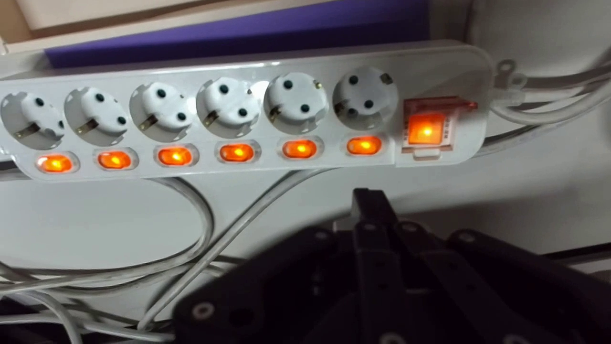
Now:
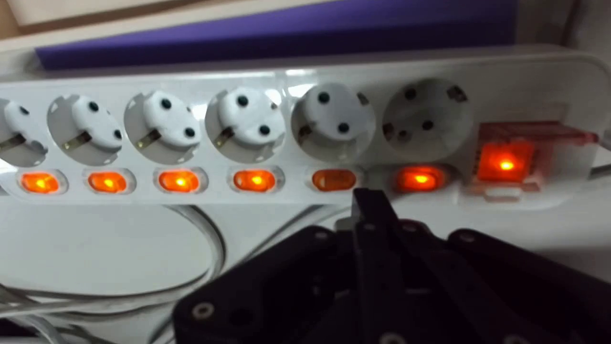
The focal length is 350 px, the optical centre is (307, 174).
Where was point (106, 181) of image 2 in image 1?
[113, 159]
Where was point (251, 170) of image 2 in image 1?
[234, 144]
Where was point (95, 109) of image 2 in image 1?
[101, 99]
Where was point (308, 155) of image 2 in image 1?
[278, 130]
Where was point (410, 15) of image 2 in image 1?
[351, 19]
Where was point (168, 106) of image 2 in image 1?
[163, 95]
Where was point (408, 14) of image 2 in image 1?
[350, 19]
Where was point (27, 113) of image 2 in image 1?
[42, 105]
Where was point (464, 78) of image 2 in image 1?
[389, 66]
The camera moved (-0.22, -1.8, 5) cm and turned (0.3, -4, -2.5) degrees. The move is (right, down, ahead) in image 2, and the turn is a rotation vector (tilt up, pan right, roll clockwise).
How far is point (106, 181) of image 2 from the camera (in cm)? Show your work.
In image 1: (113, 159)
Lens distortion: small
With the camera's turn undone = (113, 159) rotated by (-0.3, 4, 2.5) degrees = (145, 154)
Shift in x = 145 - 106 = 39 px
Pixels from centre = 145 - 307 = -162 px
Depth = (focal length · move right - pixels from centre · move ahead) / shift = (350 · (-0.22) - (-162) · 5) / 39 = (-77 - (-810)) / 39 = 733 / 39 = 18.8 cm
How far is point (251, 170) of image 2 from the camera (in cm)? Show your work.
In image 1: (234, 144)
Lens distortion: small
With the camera's turn undone = (234, 144) rotated by (-0.3, 4, 2.5) degrees = (261, 144)
Shift in y = 144 - 170 = -26 px
Pixels from centre = 144 - 174 = -30 px
Depth = (focal length · move down - pixels from centre · move ahead) / shift = (350 · (-1.8) - (-30) · 5) / (-26) = (-630 - (-150)) / (-26) = -480 / (-26) = 18.5 cm
